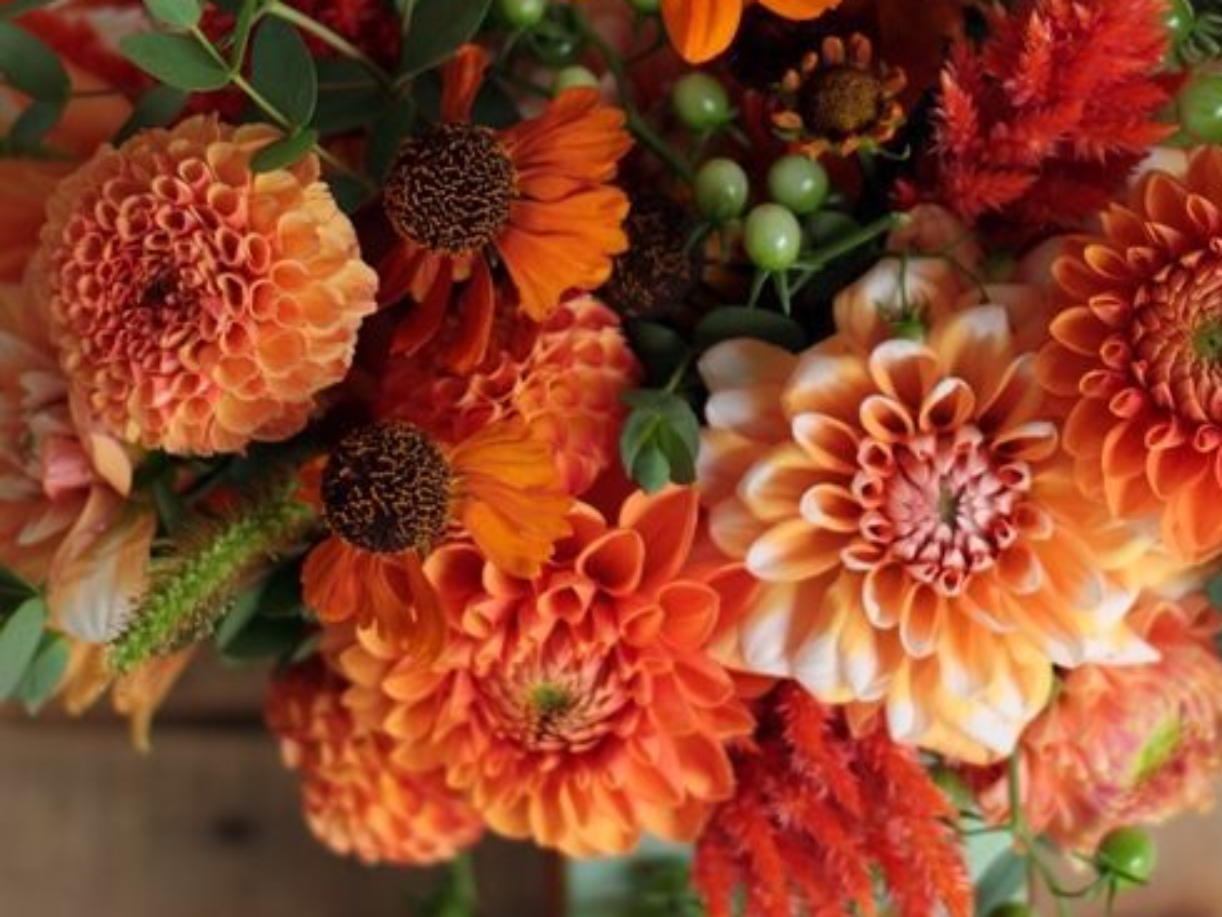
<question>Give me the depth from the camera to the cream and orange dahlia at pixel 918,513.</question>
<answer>Roughly 65.6 cm.</answer>
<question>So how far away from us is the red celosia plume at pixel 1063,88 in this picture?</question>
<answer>Roughly 64.3 cm.</answer>
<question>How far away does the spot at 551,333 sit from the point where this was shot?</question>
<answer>Roughly 66.7 cm.</answer>
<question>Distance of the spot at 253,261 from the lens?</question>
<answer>Roughly 63.4 cm.</answer>
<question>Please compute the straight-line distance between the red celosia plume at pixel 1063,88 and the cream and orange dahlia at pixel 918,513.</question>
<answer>Roughly 8.5 cm.</answer>
